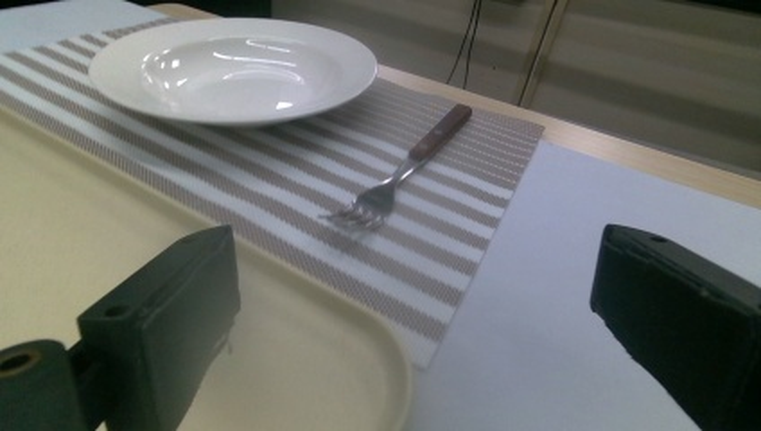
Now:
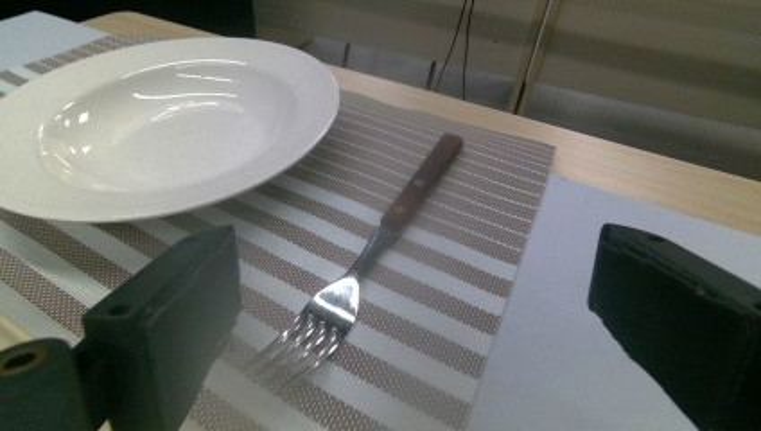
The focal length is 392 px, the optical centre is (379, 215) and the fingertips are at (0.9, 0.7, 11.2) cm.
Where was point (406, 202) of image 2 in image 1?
[428, 143]
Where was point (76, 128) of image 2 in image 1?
[169, 70]
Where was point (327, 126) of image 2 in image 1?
[369, 82]
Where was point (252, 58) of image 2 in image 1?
[307, 38]
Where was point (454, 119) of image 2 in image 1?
[462, 102]
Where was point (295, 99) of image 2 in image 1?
[340, 67]
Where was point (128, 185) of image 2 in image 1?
[206, 113]
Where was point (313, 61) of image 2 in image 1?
[355, 43]
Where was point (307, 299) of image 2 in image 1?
[355, 196]
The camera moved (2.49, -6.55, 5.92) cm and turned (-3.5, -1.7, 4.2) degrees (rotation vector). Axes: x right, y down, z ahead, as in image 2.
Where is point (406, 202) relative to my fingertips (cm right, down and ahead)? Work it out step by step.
Same point in image 1: (428, 143)
Lens distortion: small
Without the rotation = (428, 143) rotated by (3.5, 1.7, -4.2) degrees = (434, 114)
Parallax in y = 114 − 202 = -88 px
Pixels from centre = 114 − 215 = -101 px
Depth = (focal length × move down − pixels from centre × move ahead) / parallax = (392 × (-6.55) − (-101) × 5.92) / (-88) = (-2567.6 − (-597.92)) / (-88) = -1969.68 / (-88) = 22.4 cm
Right of the camera = (x − centre x) × depth / focal length = (406 − 379) × 22.4 / 392 = 1.5 cm
Down from the camera = (y − centre y) × depth / focal length = (202 − 215) × 22.4 / 392 = -0.7 cm
From the fingertips = (right, down, depth) − fingertips = (1.5, -0.7, 22.4) − (0.9, 0.7, 11.2) = (0.6, -1.4, 11.2) cm
If I closed now, would that point be between the fingertips? no
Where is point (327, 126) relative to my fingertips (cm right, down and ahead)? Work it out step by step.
Same point in image 1: (369, 82)
Lens distortion: small
Without the rotation = (369, 82) rotated by (3.5, 1.7, -4.2) degrees = (370, 56)
Parallax in y = 56 − 126 = -70 px
Pixels from centre = 56 − 215 = -159 px
Depth = (focal length × move down − pixels from centre × move ahead) / parallax = (392 × (-6.55) − (-159) × 5.92) / (-70) = (-2567.6 − (-941.28)) / (-70) = -1626.32 / (-70) = 23.2 cm
Right of the camera = (x − centre x) × depth / focal length = (327 − 379) × 23.2 / 392 = -3.1 cm
Down from the camera = (y − centre y) × depth / focal length = (126 − 215) × 23.2 / 392 = -5.3 cm
From the fingertips = (right, down, depth) − fingertips = (-3.1, -5.3, 23.2) − (0.9, 0.7, 11.2) = (-4.0, -6.0, 12.0) cm
If I closed now, would that point be between the fingertips? no
